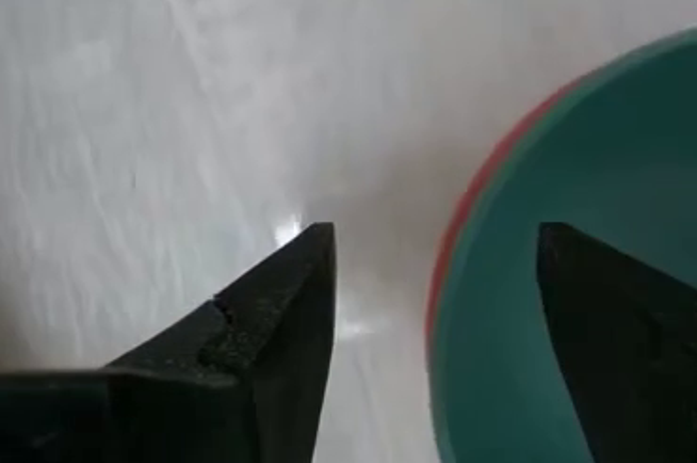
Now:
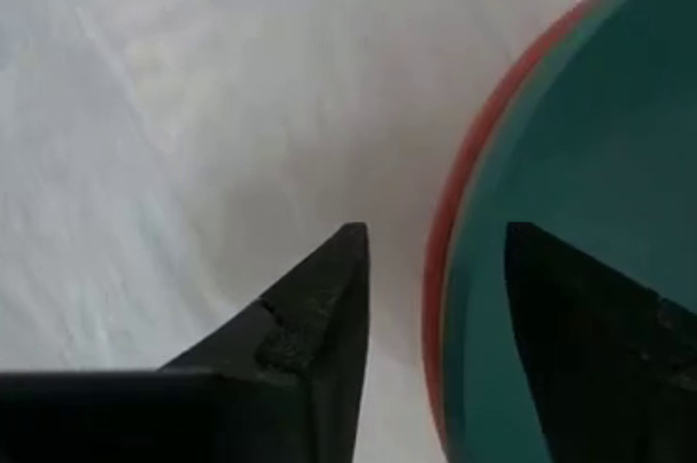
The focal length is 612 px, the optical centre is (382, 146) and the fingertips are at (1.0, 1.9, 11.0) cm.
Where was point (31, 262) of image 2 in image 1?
[128, 215]
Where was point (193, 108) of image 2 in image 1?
[265, 100]
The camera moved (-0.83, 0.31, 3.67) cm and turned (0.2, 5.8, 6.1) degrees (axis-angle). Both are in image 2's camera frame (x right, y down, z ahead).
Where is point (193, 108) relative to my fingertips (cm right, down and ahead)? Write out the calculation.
Same point in image 1: (265, 100)
Lens distortion: small
Without the rotation = (265, 100) rotated by (-0.2, -5.8, -6.1) degrees = (195, 117)
Disparity in y = 117 − 108 = 9 px, too small to triangulate
Estimated depth ≈ 19.6 cm
Right of the camera = (x − centre x) × depth ÷ focal length = (193 − 382) × 19.6 ÷ 612 = -6.1 cm
Down from the camera = (y − centre y) × depth ÷ focal length = (108 − 146) × 19.6 ÷ 612 = -1.2 cm
From the fingertips = (right, down, depth) − fingertips = (-6.1, -1.2, 19.6) − (1.0, 1.9, 11.0) = (-7.1, -3.1, 8.6) cm
Is that point where the fingertips would close? no
